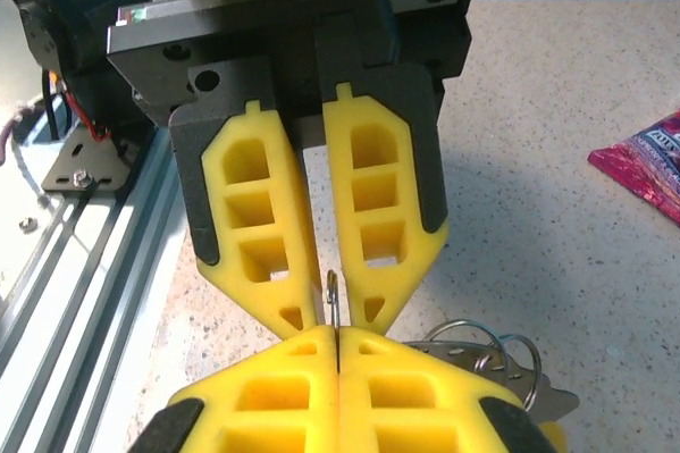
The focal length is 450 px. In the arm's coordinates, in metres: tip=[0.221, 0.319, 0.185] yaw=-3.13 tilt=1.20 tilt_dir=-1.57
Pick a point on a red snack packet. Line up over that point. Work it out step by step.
Red snack packet: pixel (653, 162)
Going straight down, the gripper lands: below the picture
Gap right in the picture ≈ 0.245 m
Gap up in the picture ≈ 0.201 m
Picture right, in the arm's axes = (cos(yaw), sin(yaw)) = (cos(-3.13), sin(-3.13)) = (-1.000, -0.012)
Picture up, in the arm's axes = (-sin(yaw), cos(yaw)) = (0.012, -1.000)
Move = gap right · picture right + gap up · picture up = 0.245 · (-1.000, -0.012) + 0.201 · (0.012, -1.000) = (-0.243, -0.204) m
Goal = tip + move = (0.221, 0.319) + (-0.243, -0.204) = (-0.022, 0.115) m
Length of the move = √((-0.243)² + (-0.204)²) = 0.317 m
Already lined up (within 0.02 m)? 0.317 ≥ 0.02, so no
